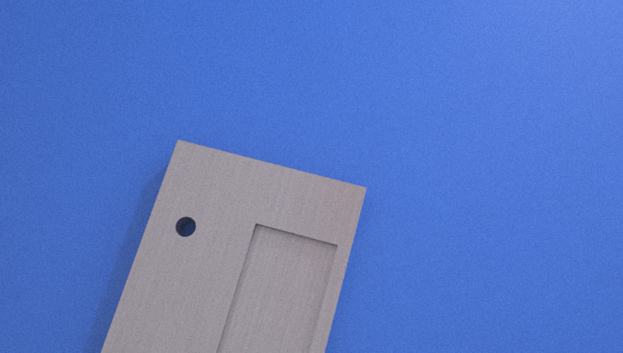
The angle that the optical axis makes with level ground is 73°.
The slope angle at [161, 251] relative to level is 0°.
